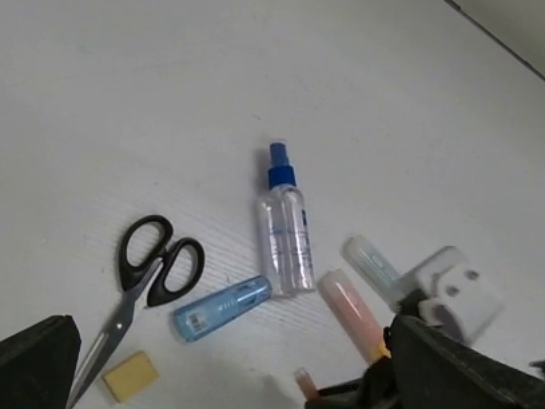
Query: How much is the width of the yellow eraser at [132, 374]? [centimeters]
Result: 3.2 centimeters
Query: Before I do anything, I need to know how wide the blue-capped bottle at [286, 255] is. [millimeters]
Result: 36 millimeters
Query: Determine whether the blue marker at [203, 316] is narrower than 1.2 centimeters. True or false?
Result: false
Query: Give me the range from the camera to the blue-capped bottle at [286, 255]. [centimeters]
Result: 42.0 centimeters
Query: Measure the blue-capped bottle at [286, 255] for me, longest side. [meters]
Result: 0.125 meters
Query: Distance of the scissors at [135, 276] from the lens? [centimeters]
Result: 37.6 centimeters
